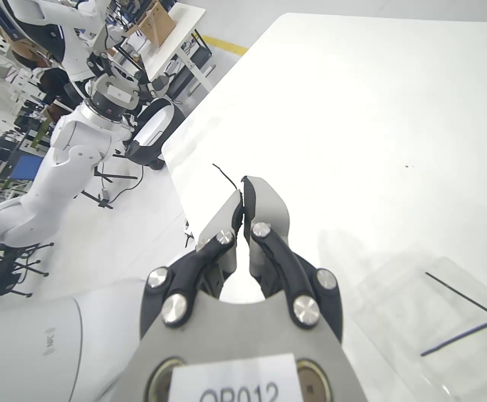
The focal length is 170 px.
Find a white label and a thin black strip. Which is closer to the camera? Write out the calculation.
White label: at (269, 378), depth ~ 4.3 cm
Thin black strip: at (428, 274), depth ~ 19.2 cm
Compare the depths: 4.3 < 19.2
Answer: white label
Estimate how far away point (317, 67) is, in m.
0.373
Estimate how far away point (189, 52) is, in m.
2.309
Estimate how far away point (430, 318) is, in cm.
18.1
